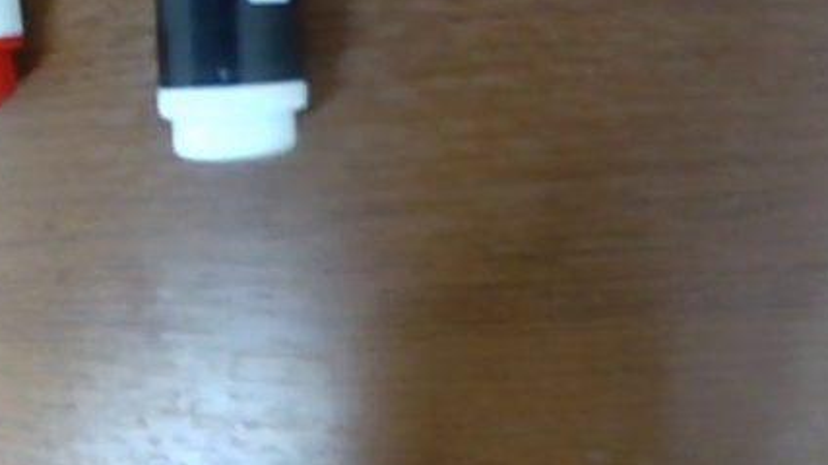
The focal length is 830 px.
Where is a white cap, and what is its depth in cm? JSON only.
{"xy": [222, 124], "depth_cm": 7.8}
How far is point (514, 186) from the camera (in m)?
0.090
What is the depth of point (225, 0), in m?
0.074
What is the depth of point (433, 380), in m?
0.096
